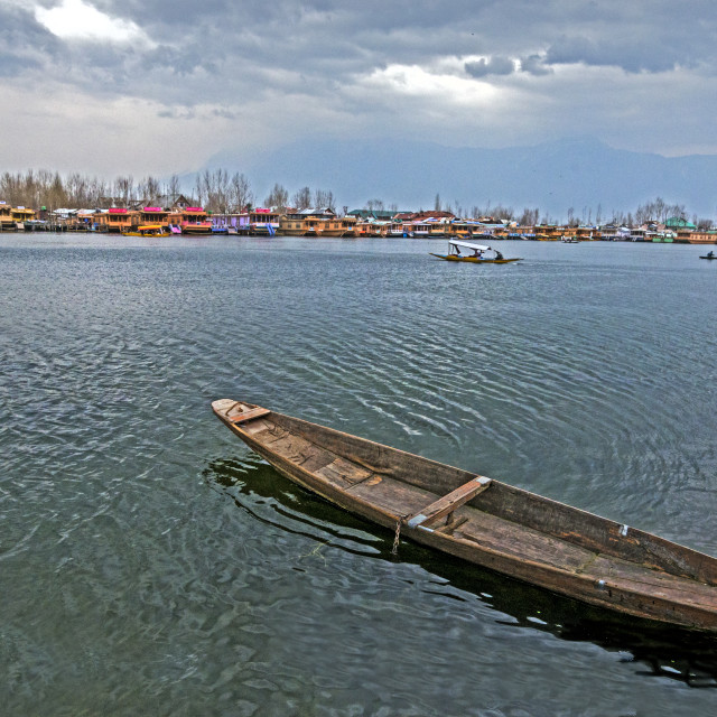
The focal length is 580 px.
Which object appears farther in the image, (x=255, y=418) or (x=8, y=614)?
(x=255, y=418)

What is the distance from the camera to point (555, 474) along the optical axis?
1457 centimetres

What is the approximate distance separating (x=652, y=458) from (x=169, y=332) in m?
22.8

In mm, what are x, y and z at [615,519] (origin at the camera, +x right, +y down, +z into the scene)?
(5500, 3439, 12352)

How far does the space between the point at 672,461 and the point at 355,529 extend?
365 inches

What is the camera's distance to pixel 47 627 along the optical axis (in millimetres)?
8836

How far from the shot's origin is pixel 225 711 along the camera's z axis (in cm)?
756

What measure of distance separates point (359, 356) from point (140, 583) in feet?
54.6

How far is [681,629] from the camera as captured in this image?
8.60 meters

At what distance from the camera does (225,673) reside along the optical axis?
8.12m

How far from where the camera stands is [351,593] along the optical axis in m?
9.90

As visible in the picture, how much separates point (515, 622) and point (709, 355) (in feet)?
78.2

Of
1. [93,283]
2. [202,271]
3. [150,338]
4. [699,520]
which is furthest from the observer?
[202,271]

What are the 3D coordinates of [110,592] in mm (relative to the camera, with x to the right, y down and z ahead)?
(-4157, 3913, 9672)

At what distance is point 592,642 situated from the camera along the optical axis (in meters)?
8.84

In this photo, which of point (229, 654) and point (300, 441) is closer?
point (229, 654)

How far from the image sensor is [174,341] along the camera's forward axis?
27.4 m

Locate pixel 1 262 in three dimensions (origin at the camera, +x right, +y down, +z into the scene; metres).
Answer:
(-40.90, -10.98, 66.19)

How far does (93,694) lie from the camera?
7703 millimetres

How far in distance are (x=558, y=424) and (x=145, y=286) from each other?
4015cm

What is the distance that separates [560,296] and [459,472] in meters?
43.1

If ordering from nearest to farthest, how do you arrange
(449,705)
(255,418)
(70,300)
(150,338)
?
(449,705), (255,418), (150,338), (70,300)

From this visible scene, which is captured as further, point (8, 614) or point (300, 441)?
point (300, 441)
